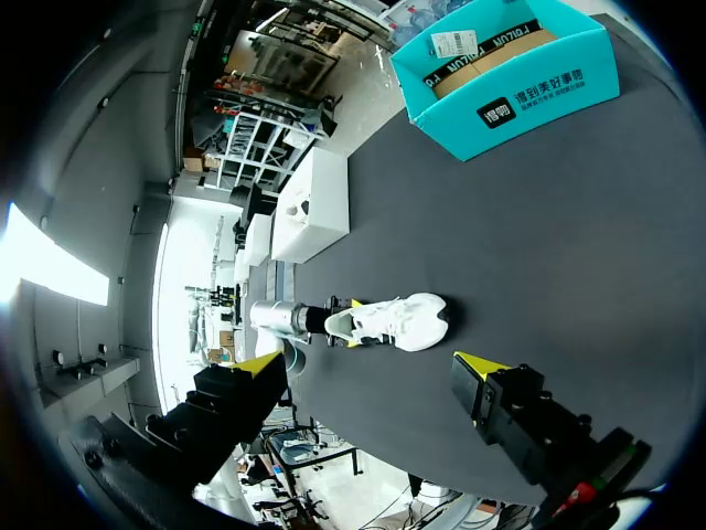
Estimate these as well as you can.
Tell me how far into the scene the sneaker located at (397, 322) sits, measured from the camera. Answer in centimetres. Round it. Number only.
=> 41
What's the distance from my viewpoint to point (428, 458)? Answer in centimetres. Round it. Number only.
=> 38
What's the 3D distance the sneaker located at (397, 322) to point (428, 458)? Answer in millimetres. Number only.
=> 331
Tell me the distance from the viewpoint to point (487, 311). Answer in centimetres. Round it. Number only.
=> 35
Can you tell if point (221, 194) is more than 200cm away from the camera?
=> Yes
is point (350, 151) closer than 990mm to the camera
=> No
